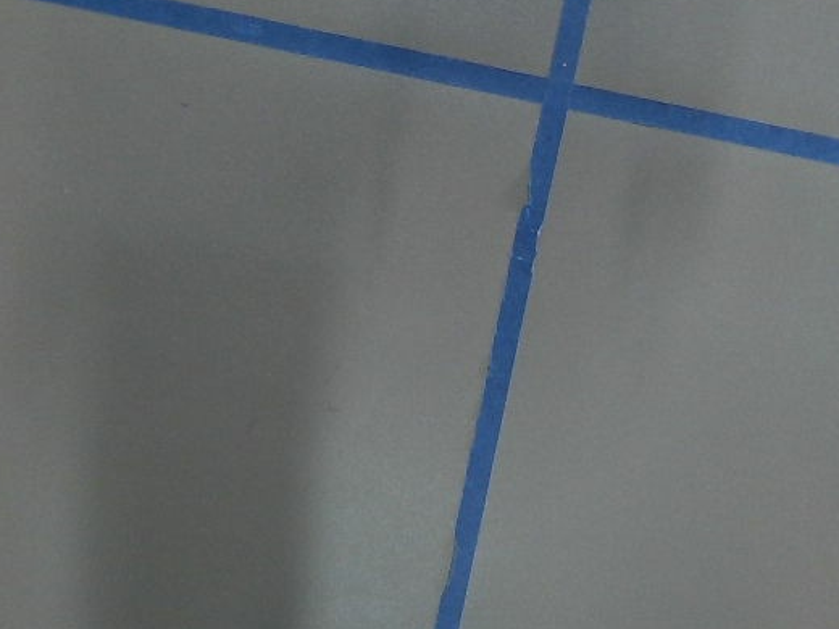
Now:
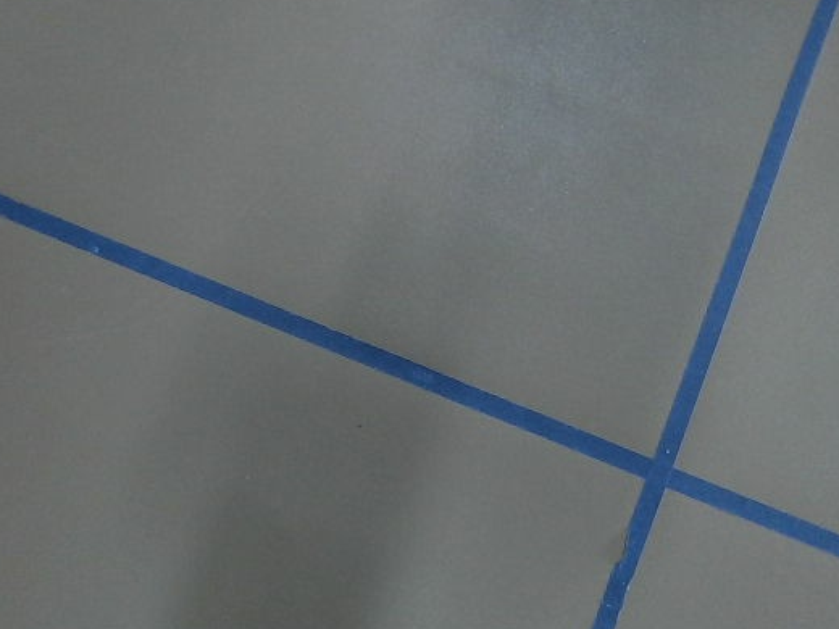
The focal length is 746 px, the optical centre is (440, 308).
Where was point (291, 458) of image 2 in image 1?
[113, 159]
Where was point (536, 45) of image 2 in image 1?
out of view
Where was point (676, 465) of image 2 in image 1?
[577, 80]
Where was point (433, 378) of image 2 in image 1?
[262, 28]
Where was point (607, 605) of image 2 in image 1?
[518, 258]
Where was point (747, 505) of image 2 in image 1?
[668, 113]
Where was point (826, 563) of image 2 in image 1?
[769, 164]
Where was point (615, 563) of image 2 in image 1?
[520, 209]
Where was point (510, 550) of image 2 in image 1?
[396, 217]
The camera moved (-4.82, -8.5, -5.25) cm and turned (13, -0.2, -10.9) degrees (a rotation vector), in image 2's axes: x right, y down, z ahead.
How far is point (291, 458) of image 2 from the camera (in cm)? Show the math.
In image 1: (113, 159)
Lens distortion: small
With the camera's turn undone = (113, 159) rotated by (-13, 0.2, 10.9) degrees = (142, 272)
Shift in y = 272 - 458 = -186 px
Pixels from centre = 272 - 308 = -36 px
Depth = (focal length * move down - pixels from centre * move ahead) / shift = (746 * (-8.5) - (-36) * (-5.25)) / (-186) = (-6341 - 189) / (-186) = -6530 / (-186) = 35.1 cm
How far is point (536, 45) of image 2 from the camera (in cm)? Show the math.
In image 1: out of view, so can't triangulate
Depth by eye: about 38.0 cm
